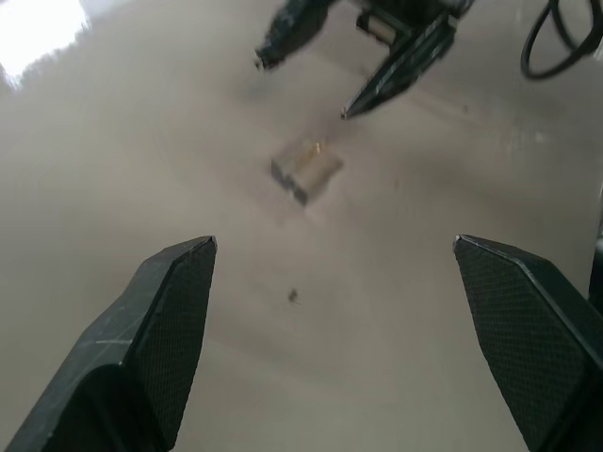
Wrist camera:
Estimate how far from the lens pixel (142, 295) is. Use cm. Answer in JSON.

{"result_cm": 7}

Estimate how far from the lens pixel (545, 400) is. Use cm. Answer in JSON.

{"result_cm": 6}

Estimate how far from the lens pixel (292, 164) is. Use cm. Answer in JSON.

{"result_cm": 21}

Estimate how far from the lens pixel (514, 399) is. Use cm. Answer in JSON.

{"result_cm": 7}

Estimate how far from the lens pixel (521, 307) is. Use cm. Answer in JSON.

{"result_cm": 7}

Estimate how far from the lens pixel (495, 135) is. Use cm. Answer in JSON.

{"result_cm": 25}

